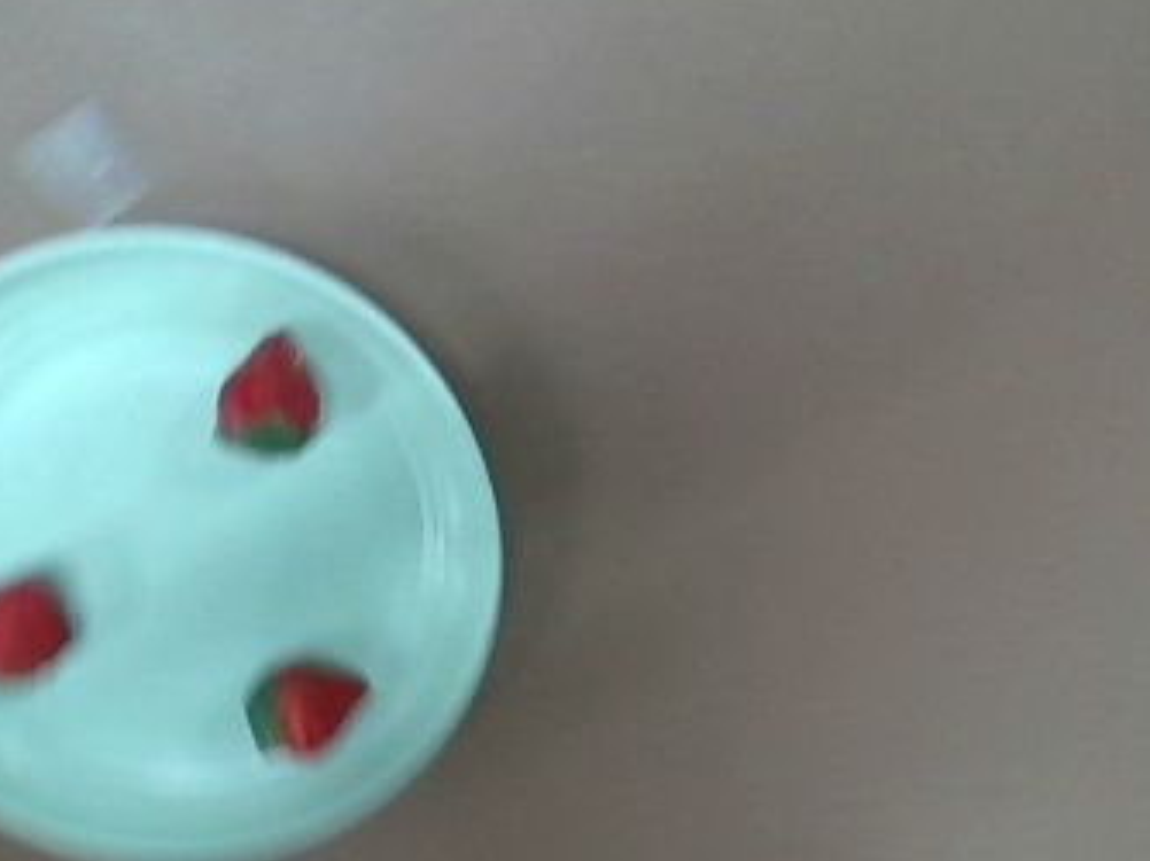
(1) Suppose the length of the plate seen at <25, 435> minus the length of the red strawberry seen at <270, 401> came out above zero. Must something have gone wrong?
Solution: No.
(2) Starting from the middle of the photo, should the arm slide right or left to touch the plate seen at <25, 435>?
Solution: Left.
